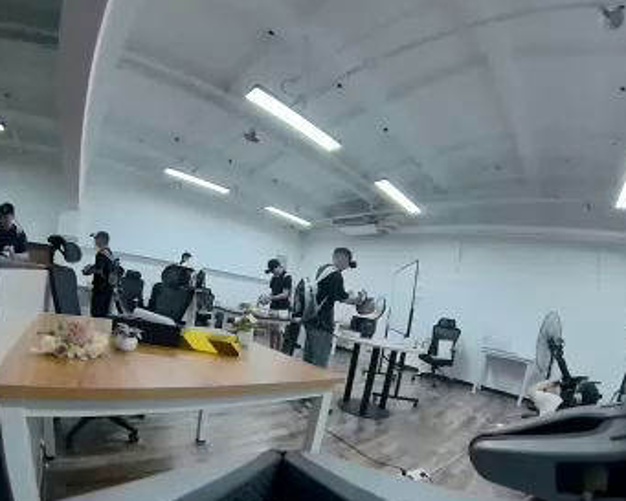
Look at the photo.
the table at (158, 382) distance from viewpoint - 0.49 meters
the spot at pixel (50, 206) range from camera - 3.73 meters
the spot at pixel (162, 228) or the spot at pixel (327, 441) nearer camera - the spot at pixel (327, 441)
